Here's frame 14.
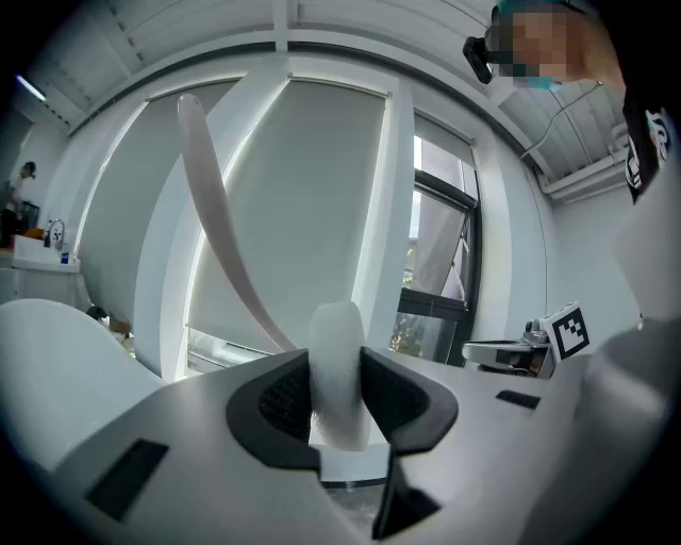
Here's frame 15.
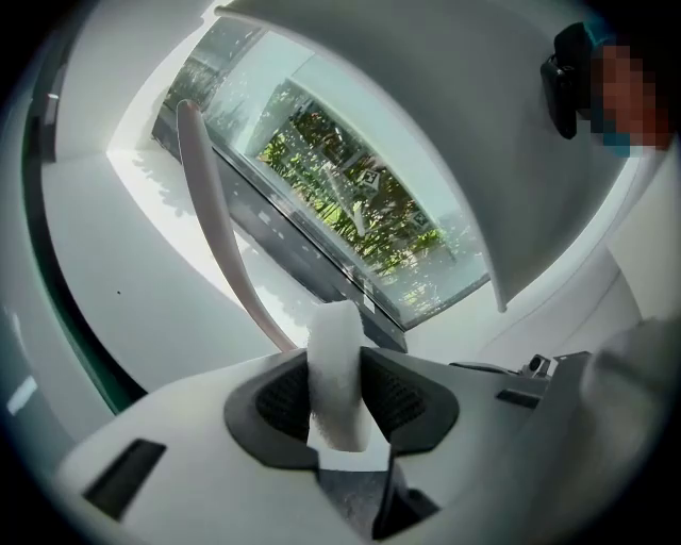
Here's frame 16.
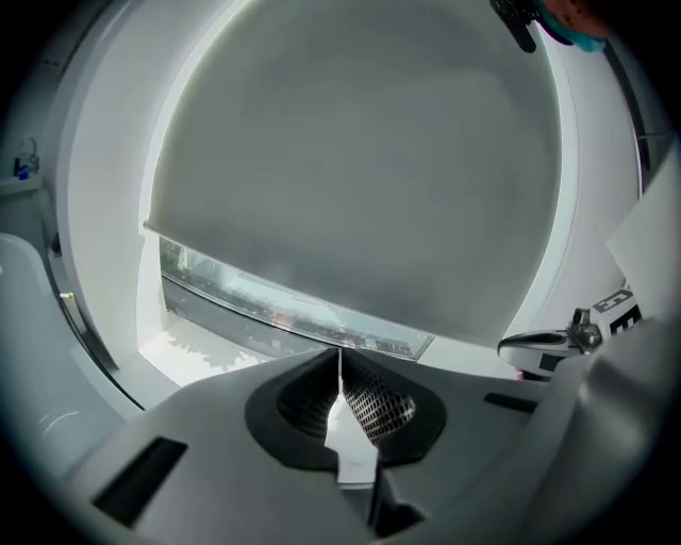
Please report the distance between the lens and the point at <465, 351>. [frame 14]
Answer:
About 20.5 centimetres
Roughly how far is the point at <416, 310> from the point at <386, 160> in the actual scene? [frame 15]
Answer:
About 45.3 centimetres
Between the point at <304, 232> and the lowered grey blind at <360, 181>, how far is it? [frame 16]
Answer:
About 10.5 centimetres
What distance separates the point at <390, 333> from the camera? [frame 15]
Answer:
About 39.6 centimetres
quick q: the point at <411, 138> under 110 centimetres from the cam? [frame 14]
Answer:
Yes
